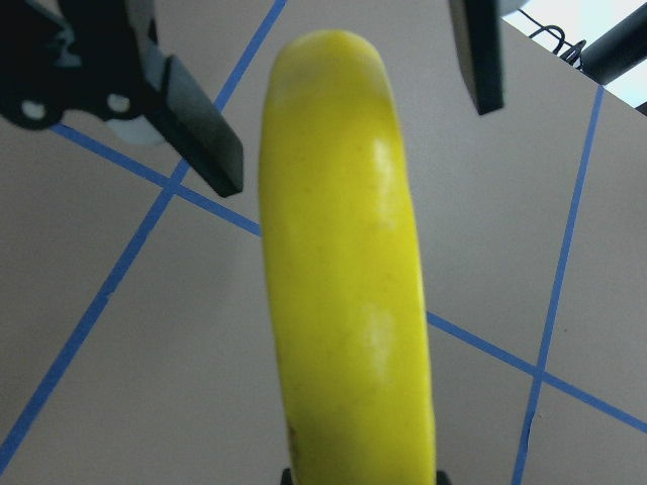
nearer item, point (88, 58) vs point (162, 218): point (88, 58)
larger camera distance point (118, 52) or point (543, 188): point (543, 188)
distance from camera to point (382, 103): 118 millimetres
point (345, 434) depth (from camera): 107 millimetres
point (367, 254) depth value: 106 millimetres
